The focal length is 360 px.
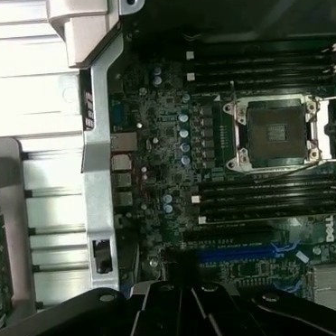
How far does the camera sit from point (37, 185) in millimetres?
368

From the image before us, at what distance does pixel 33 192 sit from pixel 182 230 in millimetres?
160

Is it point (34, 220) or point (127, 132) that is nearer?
point (127, 132)

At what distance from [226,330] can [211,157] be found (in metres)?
0.270

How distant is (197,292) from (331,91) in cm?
30.8

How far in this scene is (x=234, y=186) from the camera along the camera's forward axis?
1.162ft

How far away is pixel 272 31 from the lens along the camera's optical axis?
1.087 feet

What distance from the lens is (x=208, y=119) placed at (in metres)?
0.347

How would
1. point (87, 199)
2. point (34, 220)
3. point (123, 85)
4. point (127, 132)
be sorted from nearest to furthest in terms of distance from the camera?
point (87, 199)
point (127, 132)
point (123, 85)
point (34, 220)

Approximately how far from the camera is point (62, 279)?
37.5cm

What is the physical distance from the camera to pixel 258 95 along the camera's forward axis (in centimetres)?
35.2

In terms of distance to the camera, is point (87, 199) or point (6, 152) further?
point (6, 152)

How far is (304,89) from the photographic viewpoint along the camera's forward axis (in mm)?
353

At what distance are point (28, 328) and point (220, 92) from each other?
0.986ft

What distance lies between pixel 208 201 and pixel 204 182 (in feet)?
0.065

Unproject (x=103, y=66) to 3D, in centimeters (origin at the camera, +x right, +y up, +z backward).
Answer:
(-3.9, 6.2, -21.4)

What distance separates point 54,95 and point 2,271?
18.0cm

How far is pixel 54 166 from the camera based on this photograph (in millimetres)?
367

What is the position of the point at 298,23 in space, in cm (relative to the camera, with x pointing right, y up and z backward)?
(11.5, 12.7, -30.9)

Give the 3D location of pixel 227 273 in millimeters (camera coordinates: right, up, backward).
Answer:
(60, -106, -362)

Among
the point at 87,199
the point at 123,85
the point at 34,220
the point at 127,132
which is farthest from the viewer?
the point at 34,220

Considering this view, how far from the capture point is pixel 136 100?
1.143ft

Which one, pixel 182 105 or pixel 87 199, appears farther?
pixel 182 105
